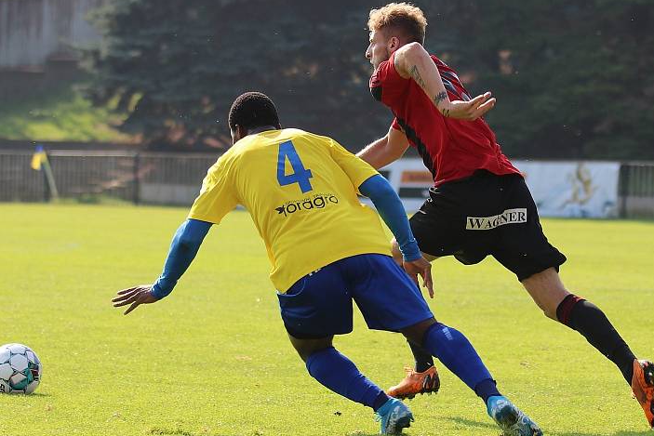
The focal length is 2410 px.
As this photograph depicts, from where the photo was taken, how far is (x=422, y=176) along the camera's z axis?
64552mm

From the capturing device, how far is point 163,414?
12.4 metres

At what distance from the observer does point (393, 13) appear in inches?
503

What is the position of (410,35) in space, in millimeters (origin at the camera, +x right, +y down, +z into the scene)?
(445, -968, 12789)

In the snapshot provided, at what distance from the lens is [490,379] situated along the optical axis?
10.9m

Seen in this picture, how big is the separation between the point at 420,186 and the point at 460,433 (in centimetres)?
5270

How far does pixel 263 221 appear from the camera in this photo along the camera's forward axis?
1128 cm

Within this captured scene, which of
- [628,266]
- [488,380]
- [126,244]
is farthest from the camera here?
[126,244]

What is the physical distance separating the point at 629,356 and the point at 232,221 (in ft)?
146

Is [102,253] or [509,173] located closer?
[509,173]

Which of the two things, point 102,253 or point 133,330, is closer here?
point 133,330

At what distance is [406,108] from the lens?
42.8 feet

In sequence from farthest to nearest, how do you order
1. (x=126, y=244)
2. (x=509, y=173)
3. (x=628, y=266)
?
1. (x=126, y=244)
2. (x=628, y=266)
3. (x=509, y=173)

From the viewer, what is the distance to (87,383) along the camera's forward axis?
14.3 meters

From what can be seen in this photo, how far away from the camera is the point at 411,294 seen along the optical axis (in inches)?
437

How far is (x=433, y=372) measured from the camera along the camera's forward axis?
13549mm

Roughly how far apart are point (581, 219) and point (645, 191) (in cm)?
681

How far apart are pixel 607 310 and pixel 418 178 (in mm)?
41508

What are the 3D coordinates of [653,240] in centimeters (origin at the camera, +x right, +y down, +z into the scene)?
(634, 43, 4671)

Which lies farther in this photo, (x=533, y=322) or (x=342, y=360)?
(x=533, y=322)

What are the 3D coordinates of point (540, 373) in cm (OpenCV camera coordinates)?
(139, 101, 1561)

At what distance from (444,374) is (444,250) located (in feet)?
8.58

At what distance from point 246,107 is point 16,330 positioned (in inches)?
302
